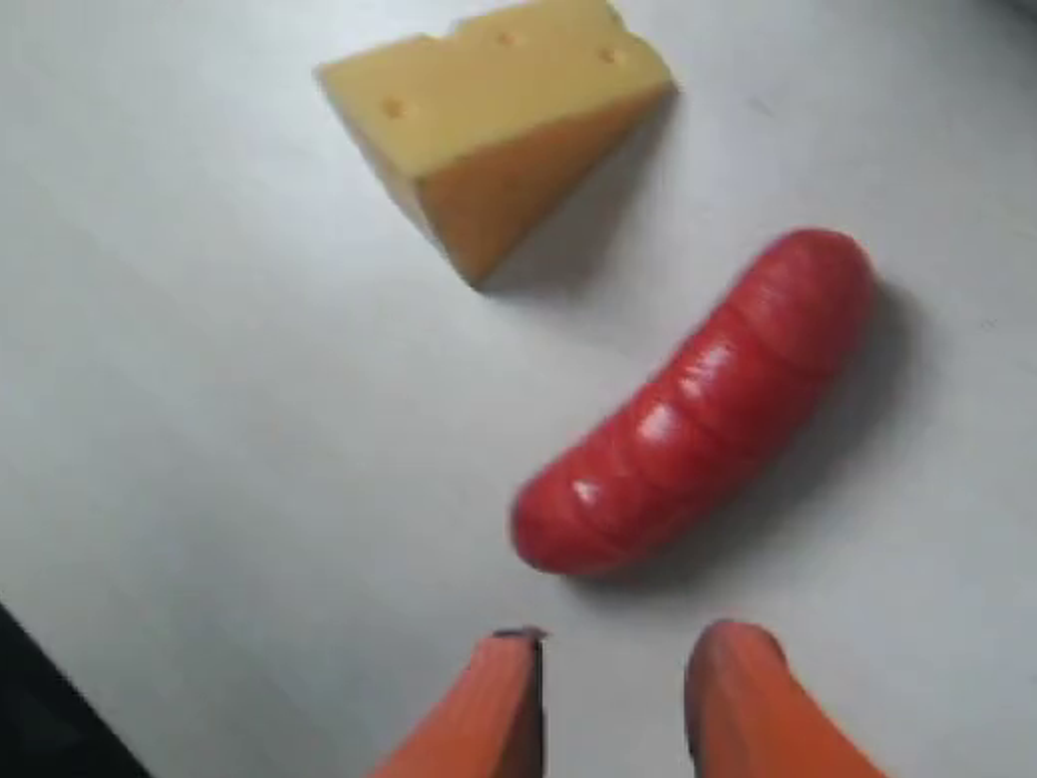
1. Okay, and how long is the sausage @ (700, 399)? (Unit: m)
0.091 m
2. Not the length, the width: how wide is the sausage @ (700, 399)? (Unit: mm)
28 mm
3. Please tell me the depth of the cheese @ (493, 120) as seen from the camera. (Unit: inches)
7.8 in
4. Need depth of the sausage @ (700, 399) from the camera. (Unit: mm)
186 mm
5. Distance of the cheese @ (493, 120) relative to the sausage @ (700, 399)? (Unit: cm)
7.1 cm
